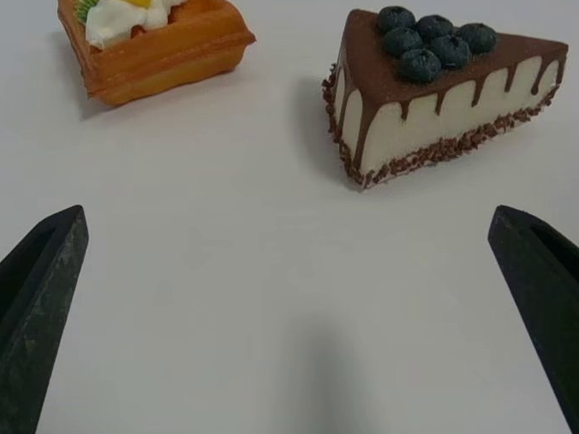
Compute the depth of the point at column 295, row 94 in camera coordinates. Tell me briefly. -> Somewhere near 11.1 inches.
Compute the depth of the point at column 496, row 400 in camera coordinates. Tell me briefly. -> Somewhere near 7.0 inches.
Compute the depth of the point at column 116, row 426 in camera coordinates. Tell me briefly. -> Somewhere near 6.7 inches.
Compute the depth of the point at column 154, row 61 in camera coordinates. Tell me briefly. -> Somewhere near 10.5 inches.
